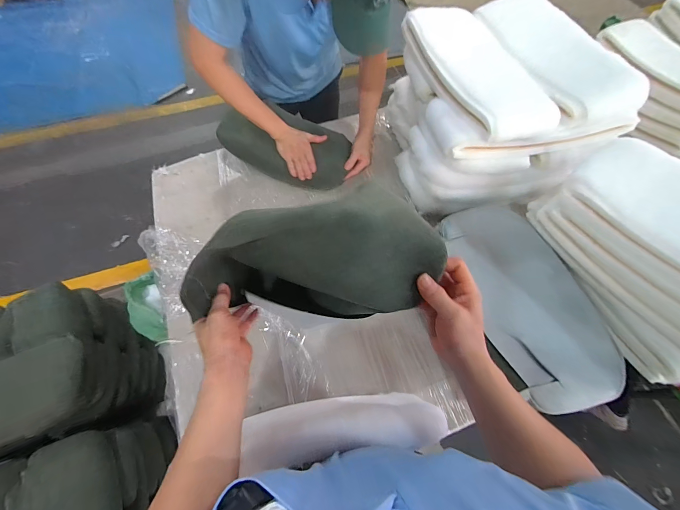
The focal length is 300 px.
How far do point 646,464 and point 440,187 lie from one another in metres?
1.451

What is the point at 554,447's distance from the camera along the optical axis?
0.370m

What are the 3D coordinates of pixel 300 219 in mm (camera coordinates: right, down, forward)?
(-45, -40, 347)

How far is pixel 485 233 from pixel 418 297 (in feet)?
1.438

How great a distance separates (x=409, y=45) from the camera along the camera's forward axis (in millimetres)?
800

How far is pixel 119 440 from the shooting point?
85.5 cm

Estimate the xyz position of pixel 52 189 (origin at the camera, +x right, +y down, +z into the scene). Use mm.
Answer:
(-1840, -420, 1944)

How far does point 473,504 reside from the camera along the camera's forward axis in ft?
0.795

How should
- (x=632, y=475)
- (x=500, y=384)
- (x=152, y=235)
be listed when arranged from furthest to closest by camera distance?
(x=632, y=475)
(x=152, y=235)
(x=500, y=384)

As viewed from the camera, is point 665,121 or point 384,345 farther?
point 665,121

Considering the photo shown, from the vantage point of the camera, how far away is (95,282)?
1.597 metres

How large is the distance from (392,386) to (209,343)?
43.3 cm

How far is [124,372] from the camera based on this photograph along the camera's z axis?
42.24 inches

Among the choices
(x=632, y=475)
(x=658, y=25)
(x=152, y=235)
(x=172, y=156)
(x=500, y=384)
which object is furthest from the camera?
(x=172, y=156)

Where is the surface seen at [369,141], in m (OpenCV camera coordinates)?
(0.091, -0.353, 0.946)

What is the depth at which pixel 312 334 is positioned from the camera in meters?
0.733

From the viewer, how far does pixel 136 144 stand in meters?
2.173

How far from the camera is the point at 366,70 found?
89.2 centimetres

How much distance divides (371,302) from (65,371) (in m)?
0.974

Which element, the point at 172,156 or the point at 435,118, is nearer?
the point at 435,118

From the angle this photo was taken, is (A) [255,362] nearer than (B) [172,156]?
Yes

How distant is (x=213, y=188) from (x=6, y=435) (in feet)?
2.936

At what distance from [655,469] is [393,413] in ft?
4.884
